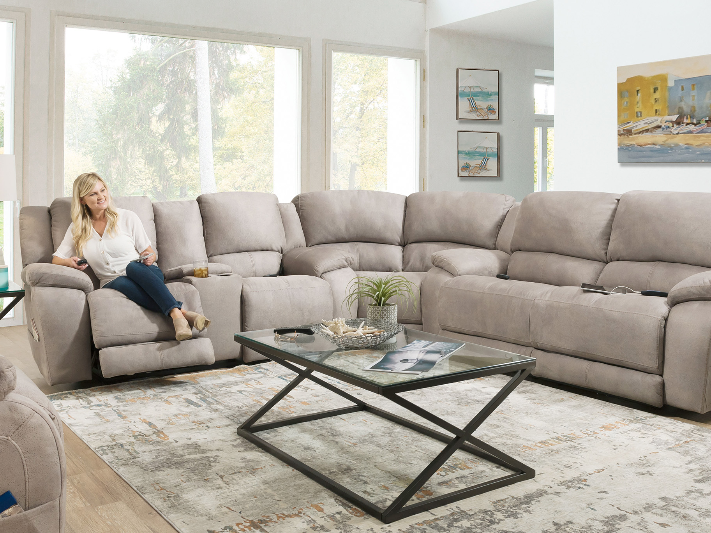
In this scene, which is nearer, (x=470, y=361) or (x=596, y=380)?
(x=470, y=361)

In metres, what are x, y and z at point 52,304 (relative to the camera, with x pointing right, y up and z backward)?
(-1.50, -0.19, -3.72)

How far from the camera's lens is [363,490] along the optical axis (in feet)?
8.04

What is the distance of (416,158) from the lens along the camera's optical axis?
7.69 meters

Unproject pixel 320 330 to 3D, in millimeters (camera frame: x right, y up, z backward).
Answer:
(-149, -273, -3114)

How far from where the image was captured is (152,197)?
6.38 m

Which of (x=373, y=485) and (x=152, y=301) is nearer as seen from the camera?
(x=373, y=485)

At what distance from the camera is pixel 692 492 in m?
2.39

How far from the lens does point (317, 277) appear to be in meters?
4.69

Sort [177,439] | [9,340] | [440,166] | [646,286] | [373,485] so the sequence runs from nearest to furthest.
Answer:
[373,485] → [177,439] → [646,286] → [9,340] → [440,166]

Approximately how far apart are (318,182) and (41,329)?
3.81m

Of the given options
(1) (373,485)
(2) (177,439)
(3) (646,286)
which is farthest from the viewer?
(3) (646,286)

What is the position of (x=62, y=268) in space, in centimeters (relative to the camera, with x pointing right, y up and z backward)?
(-151, -1, -386)

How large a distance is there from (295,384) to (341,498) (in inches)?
32.4

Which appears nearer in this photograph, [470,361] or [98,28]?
[470,361]

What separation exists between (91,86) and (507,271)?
3.79 meters

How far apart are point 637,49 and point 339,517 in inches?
186

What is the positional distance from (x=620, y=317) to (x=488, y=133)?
486 centimetres

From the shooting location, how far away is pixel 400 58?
297 inches

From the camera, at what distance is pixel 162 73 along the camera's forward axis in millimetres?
6355

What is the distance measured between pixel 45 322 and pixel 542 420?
244 cm

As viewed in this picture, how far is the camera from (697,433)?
3.00m

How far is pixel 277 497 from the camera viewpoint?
242 cm
